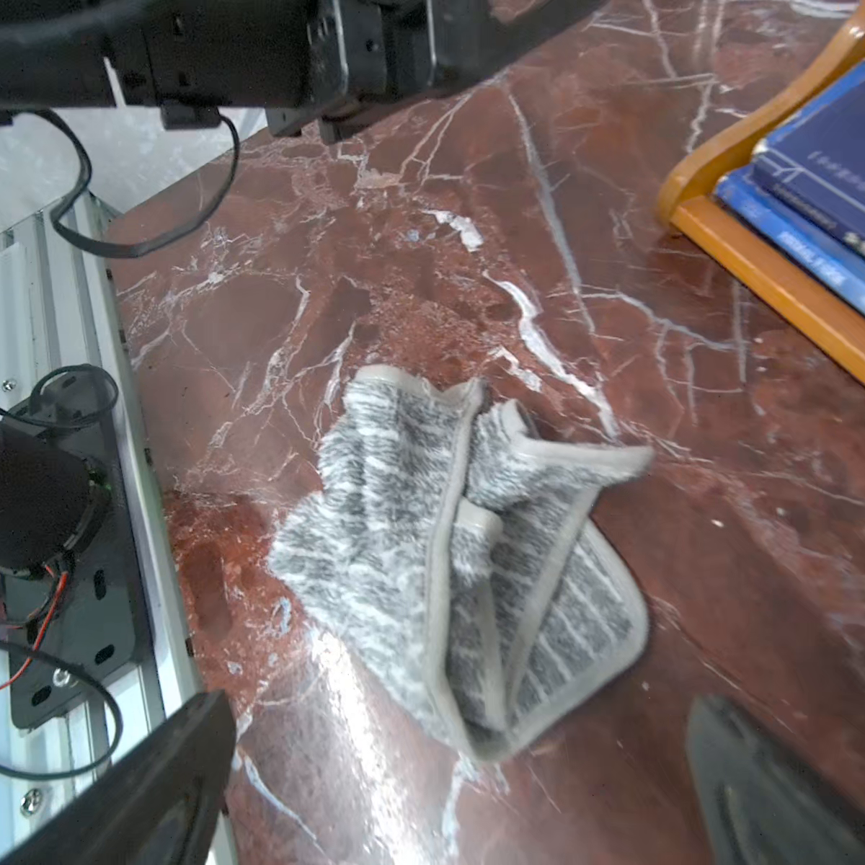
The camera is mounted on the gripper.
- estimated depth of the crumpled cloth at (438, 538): 18.9 cm
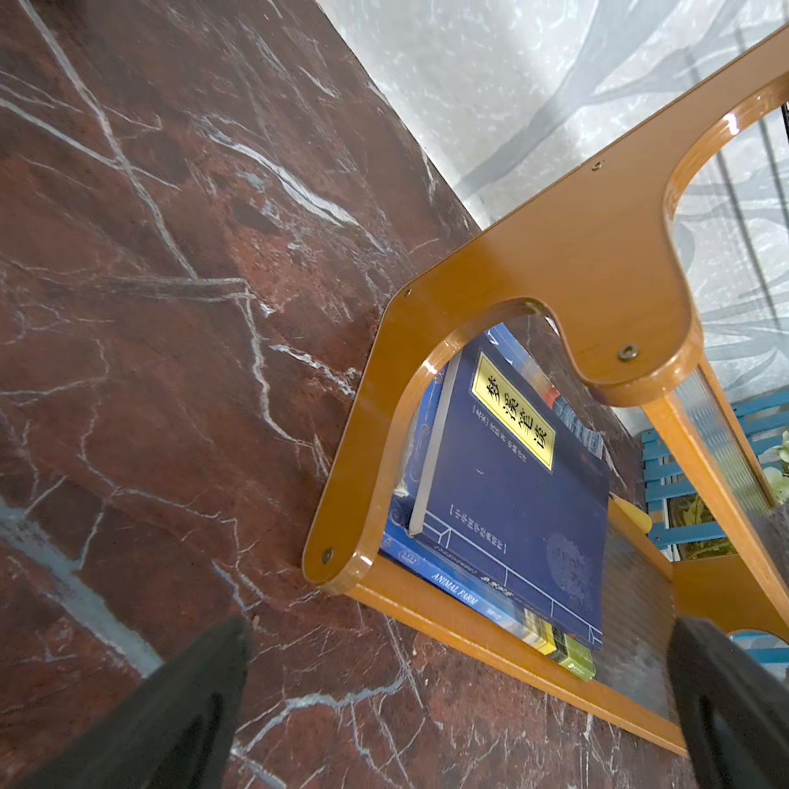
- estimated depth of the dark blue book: 26.0 cm
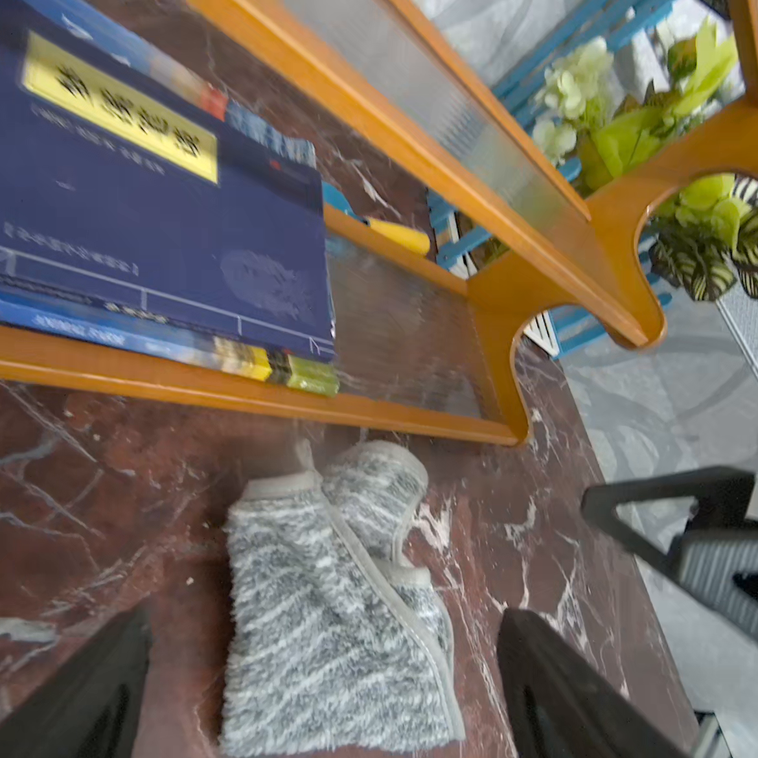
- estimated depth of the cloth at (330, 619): 20.9 cm
